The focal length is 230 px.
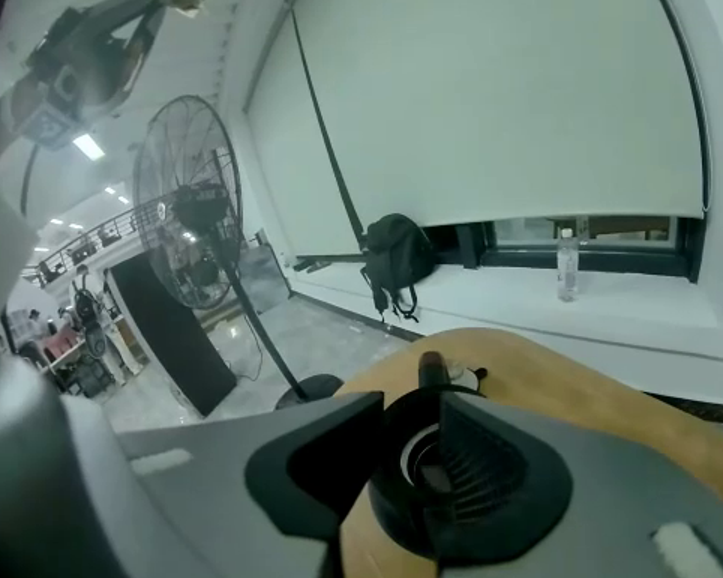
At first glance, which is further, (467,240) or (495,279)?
(467,240)

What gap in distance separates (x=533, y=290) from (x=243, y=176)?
3.249 m

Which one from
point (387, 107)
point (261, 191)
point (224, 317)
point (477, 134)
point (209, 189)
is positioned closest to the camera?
point (477, 134)

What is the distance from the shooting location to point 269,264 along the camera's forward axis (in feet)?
9.472

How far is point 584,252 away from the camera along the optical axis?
0.605 metres

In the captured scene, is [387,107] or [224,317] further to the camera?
[224,317]

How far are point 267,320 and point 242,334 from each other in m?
0.332

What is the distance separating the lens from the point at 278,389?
150.9 cm

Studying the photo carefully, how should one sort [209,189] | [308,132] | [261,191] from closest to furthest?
[209,189], [308,132], [261,191]

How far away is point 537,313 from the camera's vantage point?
0.579m

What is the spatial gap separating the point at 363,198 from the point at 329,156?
1.371ft

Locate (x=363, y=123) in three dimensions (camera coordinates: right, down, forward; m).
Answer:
(-0.022, -0.872, 1.048)

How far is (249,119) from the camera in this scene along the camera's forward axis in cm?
239.5

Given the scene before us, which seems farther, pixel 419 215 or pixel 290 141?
pixel 290 141

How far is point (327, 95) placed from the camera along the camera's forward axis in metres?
1.150

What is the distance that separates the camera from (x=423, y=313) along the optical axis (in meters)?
1.042

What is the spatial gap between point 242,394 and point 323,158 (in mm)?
1817

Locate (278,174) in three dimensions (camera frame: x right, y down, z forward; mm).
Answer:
(-935, -1206, 2292)

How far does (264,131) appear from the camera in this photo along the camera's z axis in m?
2.144

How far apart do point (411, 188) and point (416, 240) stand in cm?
26.0

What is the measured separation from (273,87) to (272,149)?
0.643 metres

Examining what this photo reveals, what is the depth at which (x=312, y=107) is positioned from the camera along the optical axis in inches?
51.84

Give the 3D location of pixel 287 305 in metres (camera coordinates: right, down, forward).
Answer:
(-0.933, 0.207, 2.862)
